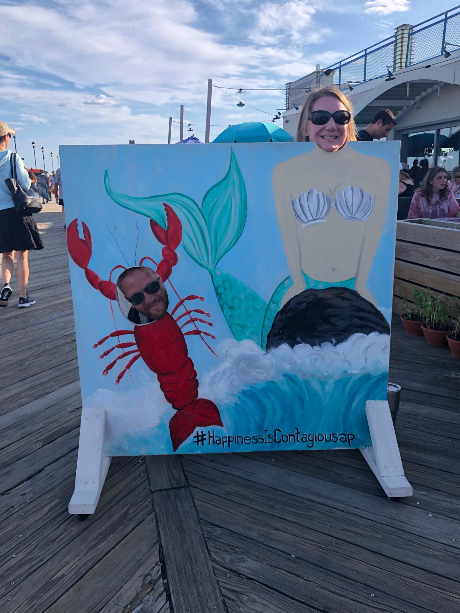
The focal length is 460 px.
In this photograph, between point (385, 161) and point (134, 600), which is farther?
point (385, 161)

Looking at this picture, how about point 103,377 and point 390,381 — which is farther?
point 390,381

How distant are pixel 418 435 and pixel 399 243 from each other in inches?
87.6

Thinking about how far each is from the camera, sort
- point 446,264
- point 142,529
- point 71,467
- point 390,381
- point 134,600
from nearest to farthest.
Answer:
point 134,600 → point 142,529 → point 71,467 → point 390,381 → point 446,264

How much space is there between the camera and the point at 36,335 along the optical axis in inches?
143

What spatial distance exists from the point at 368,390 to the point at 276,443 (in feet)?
1.39

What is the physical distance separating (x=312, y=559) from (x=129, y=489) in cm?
73

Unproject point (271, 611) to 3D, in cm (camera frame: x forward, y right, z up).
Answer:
(125, 11, -83)

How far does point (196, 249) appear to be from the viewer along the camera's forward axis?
5.50 feet

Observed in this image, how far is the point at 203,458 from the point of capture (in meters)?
1.96

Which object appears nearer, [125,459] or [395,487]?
[395,487]

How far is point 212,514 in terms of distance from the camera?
63.9 inches

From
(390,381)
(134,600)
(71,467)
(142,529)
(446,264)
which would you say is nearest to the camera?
(134,600)

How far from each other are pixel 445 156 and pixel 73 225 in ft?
39.4

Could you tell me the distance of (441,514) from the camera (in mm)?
1596

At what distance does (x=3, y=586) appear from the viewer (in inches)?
53.4

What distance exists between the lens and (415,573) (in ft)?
4.46

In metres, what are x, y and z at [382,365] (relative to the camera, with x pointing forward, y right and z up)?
(1.81, 0.60, -0.24)

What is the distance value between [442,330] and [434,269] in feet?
1.82

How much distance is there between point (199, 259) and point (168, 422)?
0.66 m

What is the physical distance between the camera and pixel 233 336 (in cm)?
176

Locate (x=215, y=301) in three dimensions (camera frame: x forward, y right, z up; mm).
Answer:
(1721, -53, 19)

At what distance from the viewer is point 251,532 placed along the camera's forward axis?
1535 millimetres
